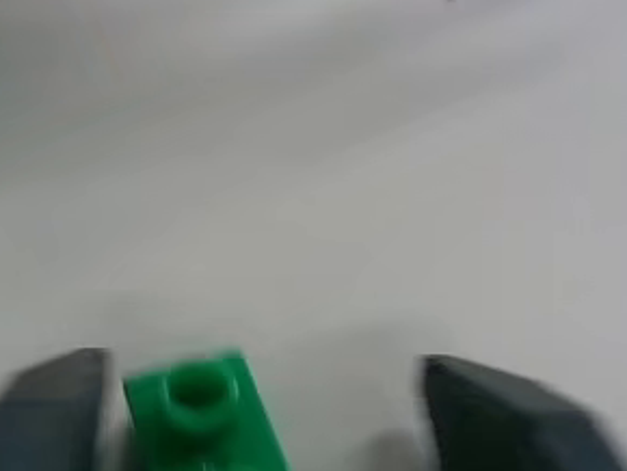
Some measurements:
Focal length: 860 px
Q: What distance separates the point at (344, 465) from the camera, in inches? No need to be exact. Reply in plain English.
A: The point at (344, 465) lies at roughly 4 in from the camera.
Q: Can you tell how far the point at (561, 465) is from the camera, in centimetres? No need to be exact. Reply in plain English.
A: The point at (561, 465) is at a depth of 7 cm.
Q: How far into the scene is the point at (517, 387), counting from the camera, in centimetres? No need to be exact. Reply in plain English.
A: The camera is separated from the point at (517, 387) by 9 cm.
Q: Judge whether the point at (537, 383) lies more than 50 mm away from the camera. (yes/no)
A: yes
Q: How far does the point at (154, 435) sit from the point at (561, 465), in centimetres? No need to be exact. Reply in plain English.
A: A straight line from the point at (561, 465) to the point at (154, 435) would be 4 cm long.
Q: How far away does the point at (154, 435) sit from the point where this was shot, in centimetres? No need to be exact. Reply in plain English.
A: Looking through the camera, the point at (154, 435) is about 9 cm away.
